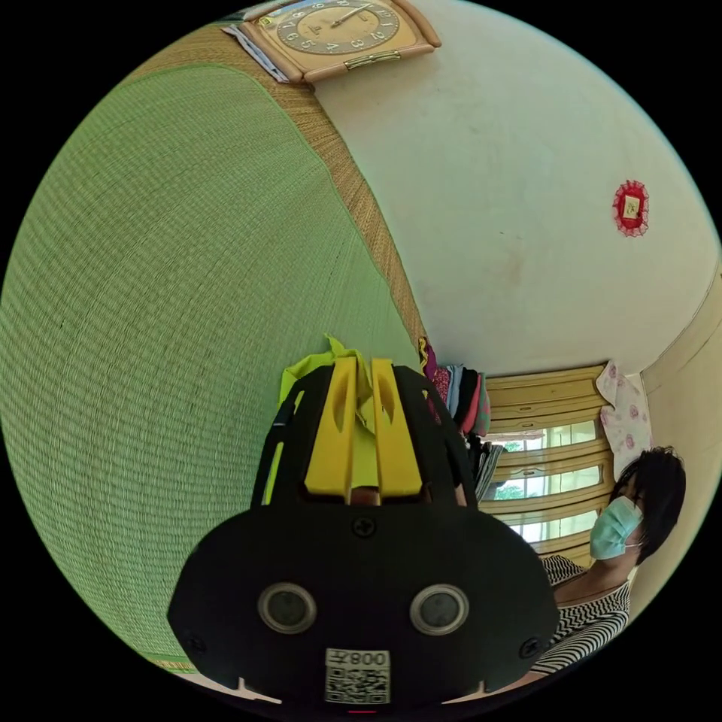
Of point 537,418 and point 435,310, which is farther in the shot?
point 537,418

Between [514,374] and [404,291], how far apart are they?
64.25 inches

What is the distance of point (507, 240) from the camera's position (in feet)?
2.244

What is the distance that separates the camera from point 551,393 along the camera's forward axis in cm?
154.5

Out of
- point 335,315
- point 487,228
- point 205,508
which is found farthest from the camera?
point 487,228

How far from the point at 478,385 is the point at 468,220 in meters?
1.128

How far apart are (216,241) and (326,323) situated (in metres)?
0.225

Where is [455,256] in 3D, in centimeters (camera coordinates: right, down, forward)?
(41.5, -50.2, 83.5)

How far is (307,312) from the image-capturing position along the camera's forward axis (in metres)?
0.322

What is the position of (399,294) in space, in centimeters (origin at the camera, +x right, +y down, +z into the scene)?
(14.9, -30.4, 84.6)

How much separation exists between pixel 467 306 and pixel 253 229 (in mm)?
1178

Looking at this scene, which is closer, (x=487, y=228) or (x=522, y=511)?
(x=487, y=228)

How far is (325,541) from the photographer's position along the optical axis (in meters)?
0.043

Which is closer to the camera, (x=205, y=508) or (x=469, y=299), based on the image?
(x=205, y=508)

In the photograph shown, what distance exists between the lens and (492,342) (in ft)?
4.564

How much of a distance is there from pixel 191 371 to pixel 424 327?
1356 millimetres

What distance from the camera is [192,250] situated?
0.153m

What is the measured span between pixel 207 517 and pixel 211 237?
0.955 ft

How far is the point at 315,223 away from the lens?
34.5 cm

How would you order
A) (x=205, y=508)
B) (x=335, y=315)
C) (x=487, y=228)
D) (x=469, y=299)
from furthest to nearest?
(x=469, y=299)
(x=487, y=228)
(x=335, y=315)
(x=205, y=508)

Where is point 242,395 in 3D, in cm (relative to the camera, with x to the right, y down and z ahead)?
(-13.4, 3.0, 21.1)

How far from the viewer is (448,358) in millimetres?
1683

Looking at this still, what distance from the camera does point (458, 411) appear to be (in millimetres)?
1429
